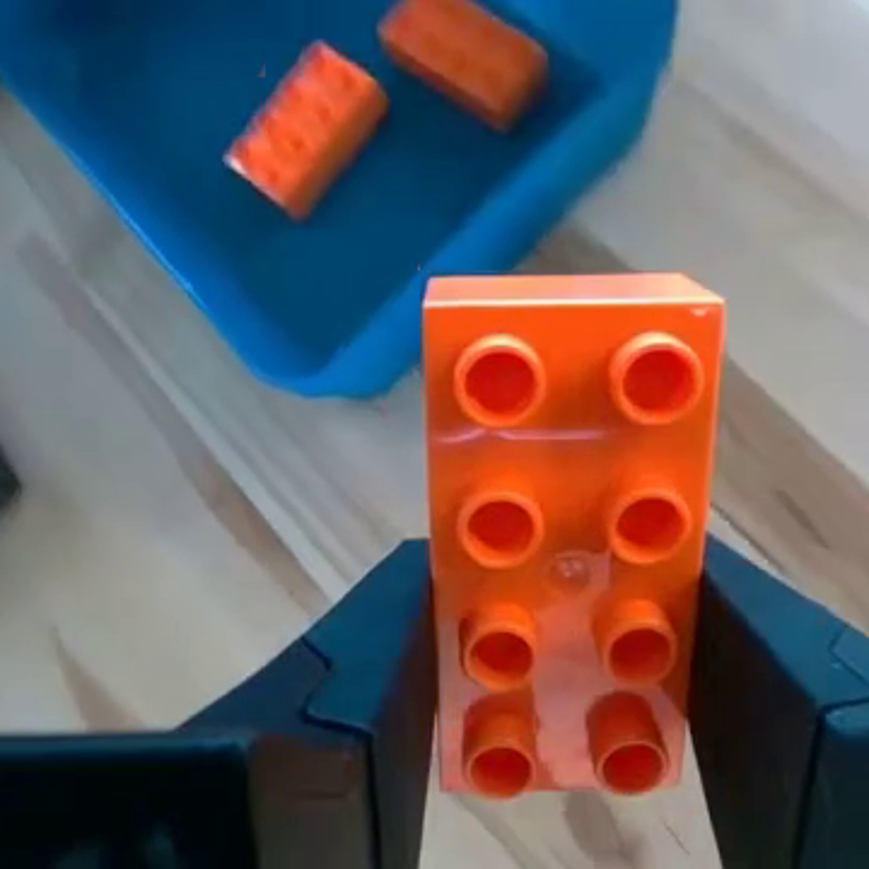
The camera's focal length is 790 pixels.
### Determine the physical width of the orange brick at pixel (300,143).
4 cm

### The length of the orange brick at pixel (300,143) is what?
6 cm

